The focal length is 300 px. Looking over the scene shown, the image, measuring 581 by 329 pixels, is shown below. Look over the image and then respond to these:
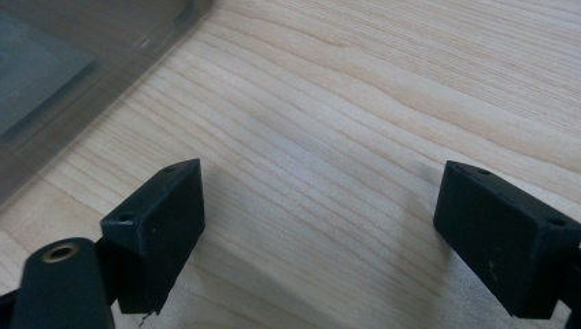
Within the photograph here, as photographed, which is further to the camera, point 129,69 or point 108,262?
point 129,69

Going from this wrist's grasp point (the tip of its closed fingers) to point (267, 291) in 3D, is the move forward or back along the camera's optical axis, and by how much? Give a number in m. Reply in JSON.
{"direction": "back", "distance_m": 0.021}

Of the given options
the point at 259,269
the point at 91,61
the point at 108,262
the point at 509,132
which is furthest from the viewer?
the point at 91,61

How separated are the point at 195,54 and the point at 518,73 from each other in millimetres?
148

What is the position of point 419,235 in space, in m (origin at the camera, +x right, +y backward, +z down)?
(0.043, -0.099, 0.024)

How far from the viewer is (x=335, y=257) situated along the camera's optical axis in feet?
0.315

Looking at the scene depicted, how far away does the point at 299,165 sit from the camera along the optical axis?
0.367 ft

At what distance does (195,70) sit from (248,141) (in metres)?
0.047

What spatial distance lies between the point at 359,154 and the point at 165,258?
7.6 cm

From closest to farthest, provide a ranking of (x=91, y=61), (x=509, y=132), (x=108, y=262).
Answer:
(x=108, y=262) < (x=509, y=132) < (x=91, y=61)

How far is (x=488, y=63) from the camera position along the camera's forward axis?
13.6 centimetres

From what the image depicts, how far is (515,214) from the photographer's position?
0.063 m

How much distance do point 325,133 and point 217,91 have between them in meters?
0.051

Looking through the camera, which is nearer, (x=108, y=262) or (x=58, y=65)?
(x=108, y=262)

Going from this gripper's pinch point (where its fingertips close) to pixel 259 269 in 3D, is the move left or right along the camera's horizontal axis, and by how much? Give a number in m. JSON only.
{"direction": "left", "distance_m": 0.018}

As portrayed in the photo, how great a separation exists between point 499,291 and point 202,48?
144 mm

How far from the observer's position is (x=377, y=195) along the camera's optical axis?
0.106m

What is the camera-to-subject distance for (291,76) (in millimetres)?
133

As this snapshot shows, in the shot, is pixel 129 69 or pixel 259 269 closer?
pixel 259 269

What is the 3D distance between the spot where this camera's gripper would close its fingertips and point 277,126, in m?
0.027

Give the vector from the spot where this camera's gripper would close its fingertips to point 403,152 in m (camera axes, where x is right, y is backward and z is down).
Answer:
(0.035, -0.001, -0.011)

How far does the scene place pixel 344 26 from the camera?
14.8 centimetres

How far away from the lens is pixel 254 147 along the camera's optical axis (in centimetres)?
11.6

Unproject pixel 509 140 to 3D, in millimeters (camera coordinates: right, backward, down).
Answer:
(86, -116, -9)

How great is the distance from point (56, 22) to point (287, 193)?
0.151m

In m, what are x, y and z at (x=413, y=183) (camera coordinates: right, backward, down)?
(0.045, -0.108, 0.007)

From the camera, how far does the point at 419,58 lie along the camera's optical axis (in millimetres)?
138
